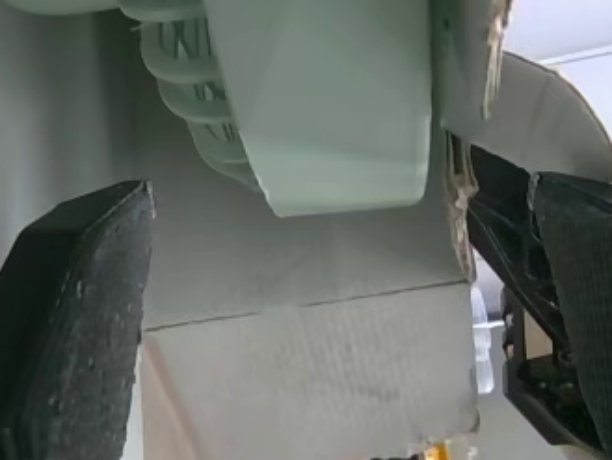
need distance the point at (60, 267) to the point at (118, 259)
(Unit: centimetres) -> 1.1
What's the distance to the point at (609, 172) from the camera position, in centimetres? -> 10.5
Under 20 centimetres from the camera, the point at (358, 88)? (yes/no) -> yes
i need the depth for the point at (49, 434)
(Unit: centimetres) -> 6.5
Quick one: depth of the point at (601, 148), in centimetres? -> 10.5
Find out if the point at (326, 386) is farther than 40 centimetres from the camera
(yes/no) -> no
